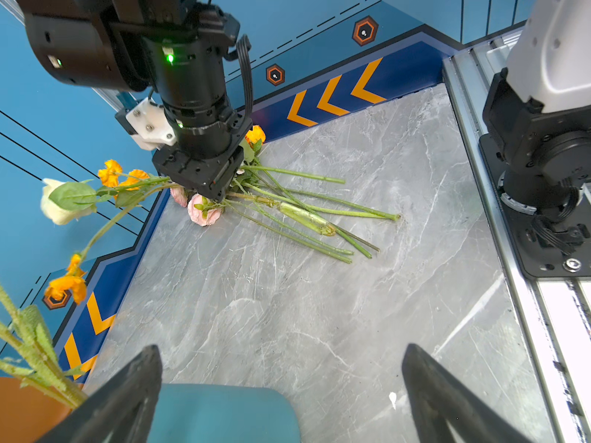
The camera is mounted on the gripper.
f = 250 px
Input: Estimate, in the real 3D scene, the distance from the spot at pixel (567,373) to the spot at pixel (323,308).
Output: 234 mm
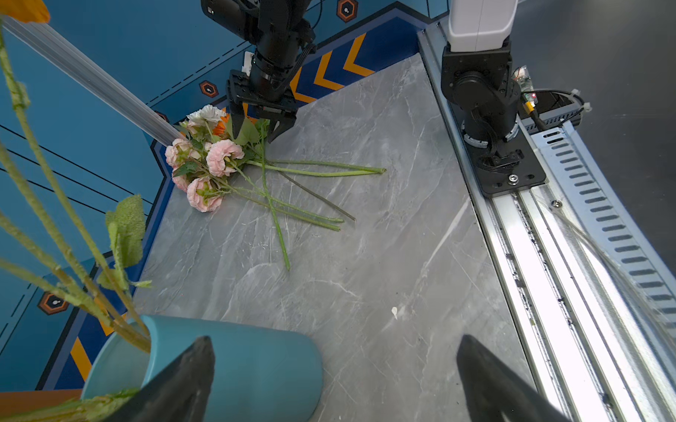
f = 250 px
Input: Estimate, in the real 3D scene, the distance from the spot at pixel (500,192) to the spot at pixel (383,323).
Output: 217 mm
